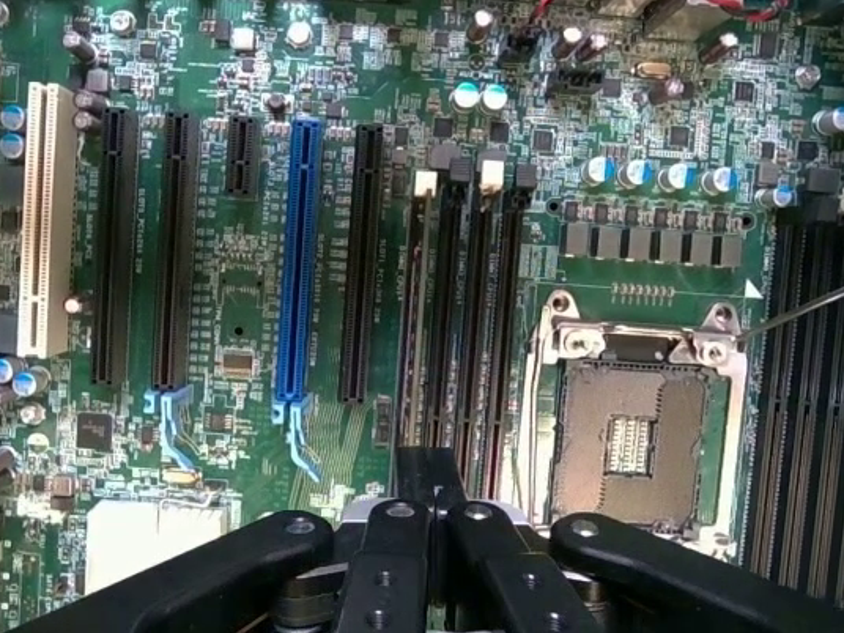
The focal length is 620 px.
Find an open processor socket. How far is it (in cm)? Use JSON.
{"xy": [630, 425], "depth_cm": 21.1}
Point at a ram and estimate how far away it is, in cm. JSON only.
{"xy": [414, 317], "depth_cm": 20.8}
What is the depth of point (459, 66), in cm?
20.6
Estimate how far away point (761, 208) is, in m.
0.209
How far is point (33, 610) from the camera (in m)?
0.213
